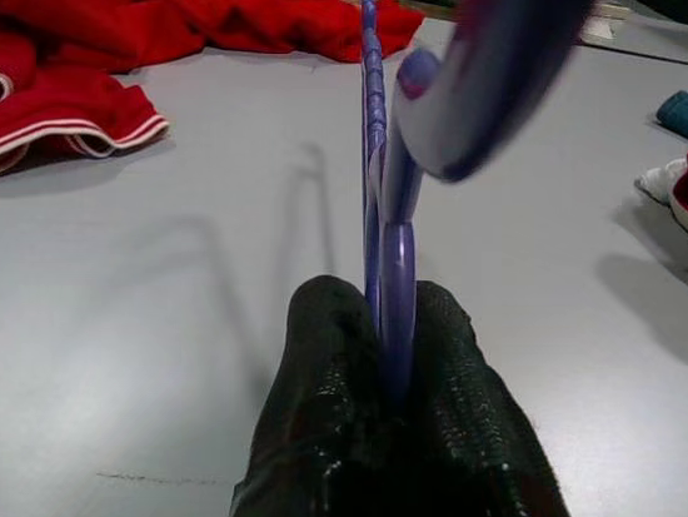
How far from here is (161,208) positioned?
0.854 ft

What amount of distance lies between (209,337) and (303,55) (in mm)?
356

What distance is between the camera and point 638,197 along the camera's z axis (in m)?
0.371

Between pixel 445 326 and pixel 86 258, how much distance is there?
197 millimetres

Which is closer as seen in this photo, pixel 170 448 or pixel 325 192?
pixel 170 448

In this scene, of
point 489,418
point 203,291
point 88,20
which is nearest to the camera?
point 489,418

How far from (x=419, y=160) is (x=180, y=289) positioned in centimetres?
17.6

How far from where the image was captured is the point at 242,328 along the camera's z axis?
0.681 feet

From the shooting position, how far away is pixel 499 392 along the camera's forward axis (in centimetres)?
6.5

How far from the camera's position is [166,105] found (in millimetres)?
351

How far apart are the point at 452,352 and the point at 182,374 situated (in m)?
0.141

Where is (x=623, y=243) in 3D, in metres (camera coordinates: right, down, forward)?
(0.173, -0.009, 0.318)

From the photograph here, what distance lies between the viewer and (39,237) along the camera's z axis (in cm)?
22.9

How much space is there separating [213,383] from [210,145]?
17.9 centimetres

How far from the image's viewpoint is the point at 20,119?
0.256 m

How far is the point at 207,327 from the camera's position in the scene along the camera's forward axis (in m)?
0.205

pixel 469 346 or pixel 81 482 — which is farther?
pixel 81 482

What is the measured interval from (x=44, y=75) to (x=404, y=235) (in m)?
0.338

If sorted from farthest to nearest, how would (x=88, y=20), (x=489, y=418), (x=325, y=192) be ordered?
(x=88, y=20) > (x=325, y=192) > (x=489, y=418)

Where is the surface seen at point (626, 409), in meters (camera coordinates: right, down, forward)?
(0.115, 0.062, 0.210)

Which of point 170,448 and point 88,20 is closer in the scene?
point 170,448

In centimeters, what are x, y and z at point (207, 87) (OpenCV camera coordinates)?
(-10.4, -13.0, 38.9)

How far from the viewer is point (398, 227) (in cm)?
7.0
